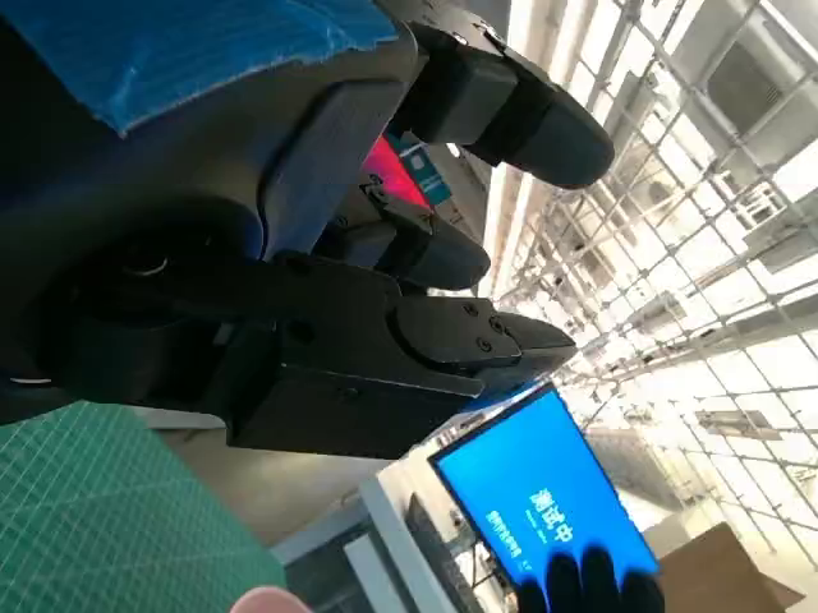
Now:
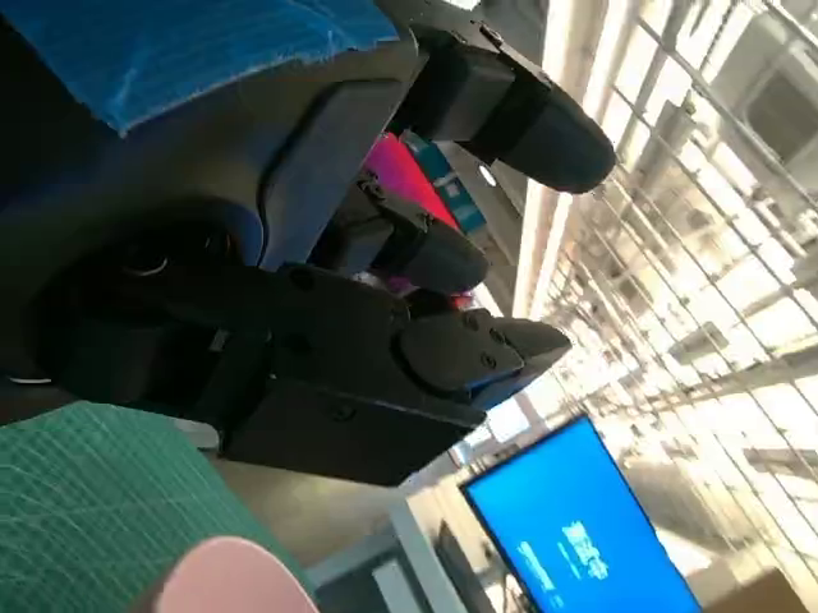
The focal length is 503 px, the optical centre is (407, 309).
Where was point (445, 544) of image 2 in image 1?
[415, 516]
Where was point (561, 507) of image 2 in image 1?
[529, 475]
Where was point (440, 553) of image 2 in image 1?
[410, 525]
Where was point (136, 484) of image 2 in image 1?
[82, 472]
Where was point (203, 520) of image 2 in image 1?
[161, 506]
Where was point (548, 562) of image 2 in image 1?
[516, 529]
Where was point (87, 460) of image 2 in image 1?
[24, 449]
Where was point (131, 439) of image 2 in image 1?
[76, 424]
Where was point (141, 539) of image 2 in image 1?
[90, 531]
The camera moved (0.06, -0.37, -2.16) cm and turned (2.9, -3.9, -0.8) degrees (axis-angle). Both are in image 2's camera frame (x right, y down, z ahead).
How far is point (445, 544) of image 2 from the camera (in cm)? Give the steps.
Same point in image 1: (415, 516)
Lens distortion: small
Corrected for the turn = (415, 516) rotated by (-2.9, 3.9, 0.8) degrees = (447, 548)
Shift in y = 548 − 544 = 4 px, too small to triangulate
Depth by eye ≈ 105.4 cm
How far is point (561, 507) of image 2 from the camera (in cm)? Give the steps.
Same point in image 1: (529, 475)
Lens distortion: small
Corrected for the turn = (529, 475) rotated by (-2.9, 3.9, 0.8) degrees = (566, 509)
Shift in x = 566 − 561 = 5 px, too small to triangulate
Depth by eye ≈ 109.1 cm
